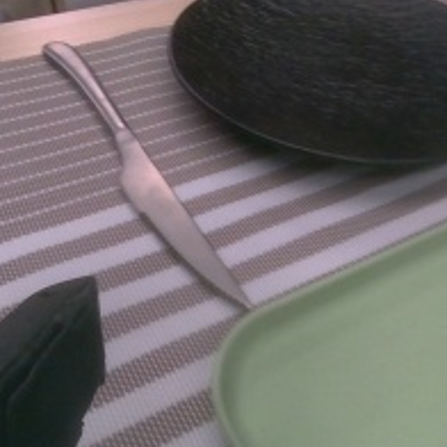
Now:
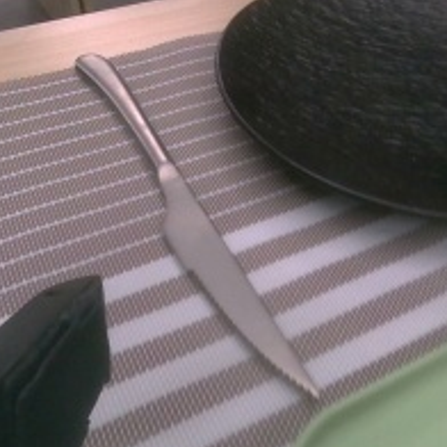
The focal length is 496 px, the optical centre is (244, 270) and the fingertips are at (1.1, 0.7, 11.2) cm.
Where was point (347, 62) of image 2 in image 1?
[290, 47]
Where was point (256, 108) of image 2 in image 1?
[204, 81]
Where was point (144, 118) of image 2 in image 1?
[104, 93]
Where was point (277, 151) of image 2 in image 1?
[219, 112]
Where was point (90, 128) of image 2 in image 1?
[55, 103]
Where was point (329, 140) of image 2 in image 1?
[270, 108]
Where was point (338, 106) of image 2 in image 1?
[280, 82]
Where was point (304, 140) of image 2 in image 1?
[247, 107]
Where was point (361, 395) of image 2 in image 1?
[286, 300]
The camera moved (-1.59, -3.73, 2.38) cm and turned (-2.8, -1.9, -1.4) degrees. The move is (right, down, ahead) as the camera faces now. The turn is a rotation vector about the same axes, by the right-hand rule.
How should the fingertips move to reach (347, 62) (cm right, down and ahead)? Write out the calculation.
In image 1: (290, 47)
Lens distortion: small
Without the rotation = (290, 47) rotated by (2.8, 1.9, 1.4) degrees = (314, 18)
Shift in y = 18 − 62 = -44 px
Pixels from centre = 18 − 270 = -252 px
Depth = (focal length × move down − pixels from centre × move ahead) / shift = (496 × (-3.73) − (-252) × 2.38) / (-44) = (-1850.08 − (-599.76)) / (-44) = -1250.32 / (-44) = 28.4 cm
Right of the camera = (x − centre x) × depth / focal length = (347 − 244) × 28.4 / 496 = 5.9 cm
Down from the camera = (y − centre y) × depth / focal length = (62 − 270) × 28.4 / 496 = -11.9 cm
From the fingertips = (right, down, depth) − fingertips = (5.9, -11.9, 28.4) − (1.1, 0.7, 11.2) = (4.8, -12.6, 17.2) cm
If I closed now, would that point be between the fingertips? no
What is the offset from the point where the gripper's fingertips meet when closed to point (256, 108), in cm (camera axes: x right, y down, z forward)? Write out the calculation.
In image 1: (204, 81)
Lens distortion: small
Without the rotation = (204, 81) rotated by (2.8, 1.9, 1.4) degrees = (225, 52)
Shift in y = 52 − 108 = -56 px
Pixels from centre = 52 − 270 = -218 px
Depth = (focal length × move down − pixels from centre × move ahead) / shift = (496 × (-3.73) − (-218) × 2.38) / (-56) = (-1850.08 − (-518.84)) / (-56) = -1331.24 / (-56) = 23.8 cm
Right of the camera = (x − centre x) × depth / focal length = (256 − 244) × 23.8 / 496 = 0.6 cm
Down from the camera = (y − centre y) × depth / focal length = (108 − 270) × 23.8 / 496 = -7.8 cm
From the fingertips = (right, down, depth) − fingertips = (0.6, -7.8, 23.8) − (1.1, 0.7, 11.2) = (-0.5, -8.5, 12.6) cm
If I closed now, would that point be between the fingertips? no
